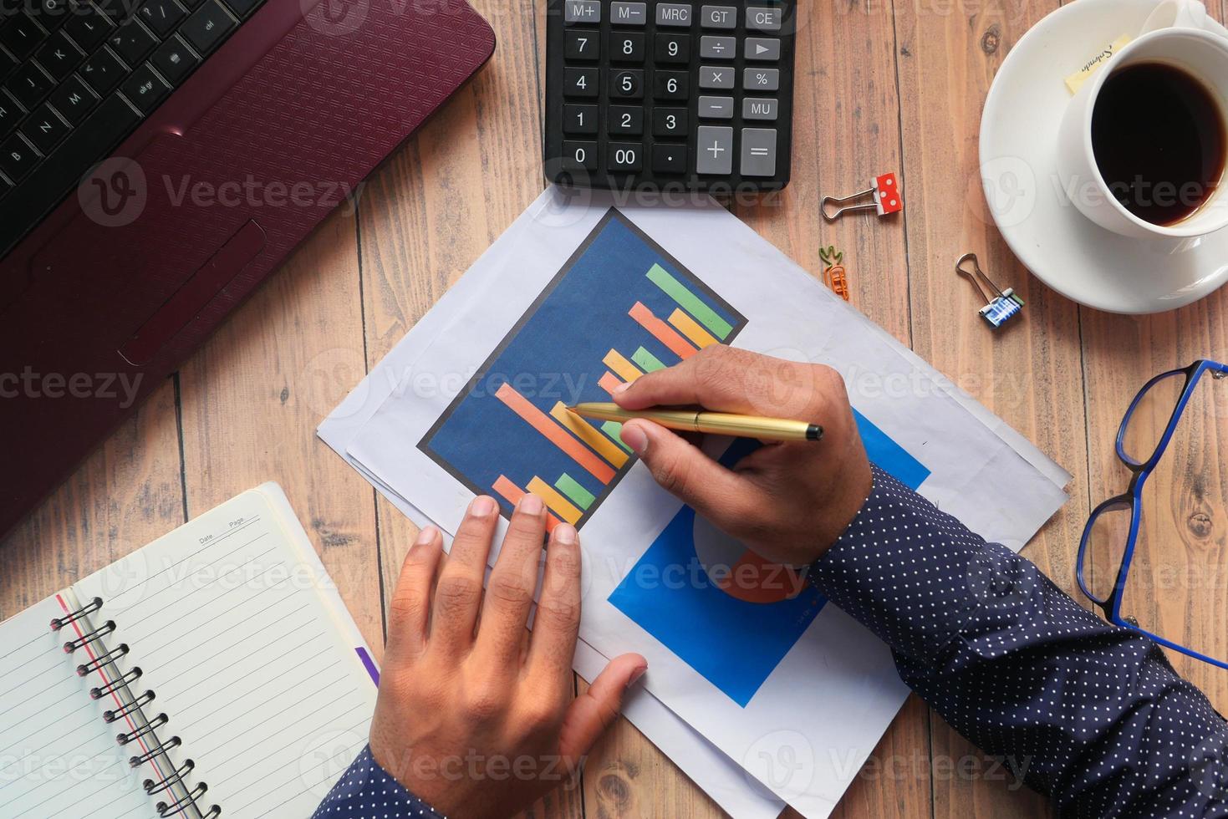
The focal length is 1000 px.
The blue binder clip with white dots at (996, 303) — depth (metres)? 0.517 m, roughly.
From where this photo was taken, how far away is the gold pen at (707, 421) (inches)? The gold pen at (707, 421) sits about 17.6 in away.
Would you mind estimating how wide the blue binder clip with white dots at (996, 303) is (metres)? That'd be about 0.021 m.
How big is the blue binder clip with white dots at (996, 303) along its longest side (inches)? Roughly 1.6 in.
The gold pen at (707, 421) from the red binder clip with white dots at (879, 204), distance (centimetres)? Just about 16.3 cm.
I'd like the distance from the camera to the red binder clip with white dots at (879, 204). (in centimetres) Its depth is about 51.9 cm.
